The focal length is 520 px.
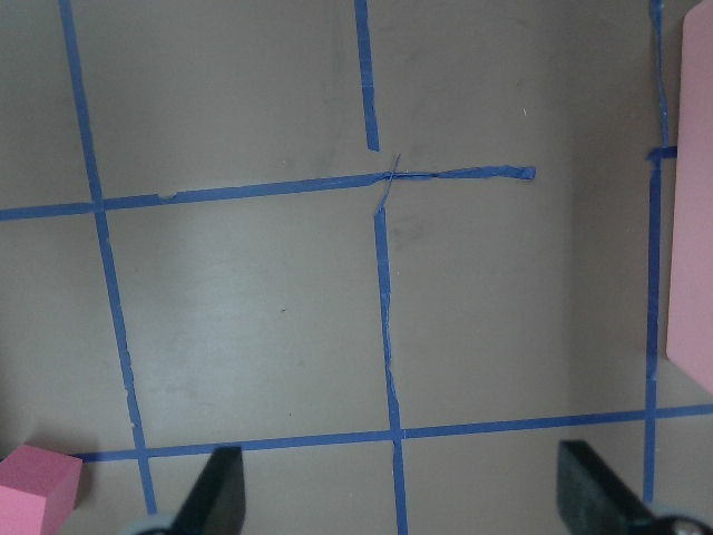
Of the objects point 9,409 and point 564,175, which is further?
point 9,409

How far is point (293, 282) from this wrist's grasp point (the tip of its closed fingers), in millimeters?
311

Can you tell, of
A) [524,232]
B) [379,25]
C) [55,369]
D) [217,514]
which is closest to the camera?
[217,514]

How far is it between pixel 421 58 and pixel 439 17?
0.03 metres

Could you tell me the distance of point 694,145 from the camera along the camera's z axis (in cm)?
40.5

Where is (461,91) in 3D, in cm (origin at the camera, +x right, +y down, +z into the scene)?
(8.6, -14.7, 42.7)

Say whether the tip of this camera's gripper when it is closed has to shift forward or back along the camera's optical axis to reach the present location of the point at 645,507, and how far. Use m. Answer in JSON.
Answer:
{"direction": "back", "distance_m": 0.047}

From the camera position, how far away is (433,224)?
17.65 inches

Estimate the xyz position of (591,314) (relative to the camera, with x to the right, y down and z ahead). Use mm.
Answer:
(208, 41, 460)

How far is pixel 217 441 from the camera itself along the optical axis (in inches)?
19.30

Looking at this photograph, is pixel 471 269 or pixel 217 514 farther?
pixel 471 269

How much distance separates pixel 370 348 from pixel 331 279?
0.239 feet

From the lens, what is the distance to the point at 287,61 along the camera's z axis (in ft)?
1.40

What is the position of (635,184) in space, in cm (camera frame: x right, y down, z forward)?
(23.6, -7.2, 43.8)

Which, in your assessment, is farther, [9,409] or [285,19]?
[9,409]

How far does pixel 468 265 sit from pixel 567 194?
0.10 metres

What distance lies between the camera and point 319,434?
0.49 metres

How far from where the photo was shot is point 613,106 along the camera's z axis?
16.81 inches

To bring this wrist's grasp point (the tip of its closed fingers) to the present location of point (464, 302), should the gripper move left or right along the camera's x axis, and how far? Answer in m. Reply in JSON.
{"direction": "right", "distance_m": 0.082}

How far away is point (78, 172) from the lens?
1.465 ft

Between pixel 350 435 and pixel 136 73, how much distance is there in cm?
37.0

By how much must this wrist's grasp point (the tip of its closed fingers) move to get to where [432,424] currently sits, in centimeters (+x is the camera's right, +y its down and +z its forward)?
(5.8, 8.7, 32.2)

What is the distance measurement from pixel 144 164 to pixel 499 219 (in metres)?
0.31

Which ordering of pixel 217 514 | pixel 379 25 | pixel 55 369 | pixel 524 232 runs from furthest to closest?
pixel 55 369 → pixel 524 232 → pixel 379 25 → pixel 217 514

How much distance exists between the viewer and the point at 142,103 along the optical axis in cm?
43.5

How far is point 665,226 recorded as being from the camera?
1.456 feet

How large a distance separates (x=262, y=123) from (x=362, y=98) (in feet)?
0.28
